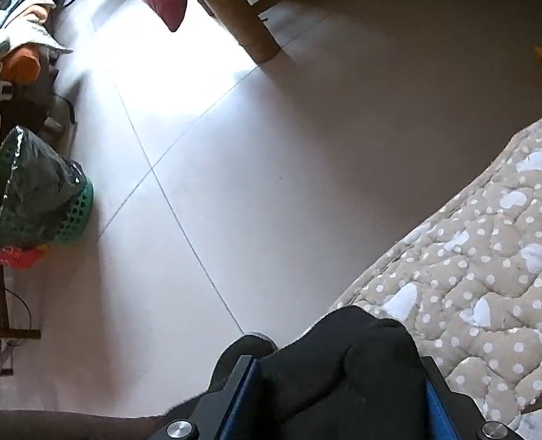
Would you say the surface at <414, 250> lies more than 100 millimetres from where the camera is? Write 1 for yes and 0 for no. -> 1
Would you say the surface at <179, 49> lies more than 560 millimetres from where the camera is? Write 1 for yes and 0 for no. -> 1
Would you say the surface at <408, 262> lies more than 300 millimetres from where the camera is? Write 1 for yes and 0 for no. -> 0
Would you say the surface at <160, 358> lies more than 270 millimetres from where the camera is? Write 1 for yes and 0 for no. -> 1
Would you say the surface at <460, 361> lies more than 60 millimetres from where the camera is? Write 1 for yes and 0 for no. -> 1
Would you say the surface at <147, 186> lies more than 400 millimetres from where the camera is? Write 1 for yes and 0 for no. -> 1
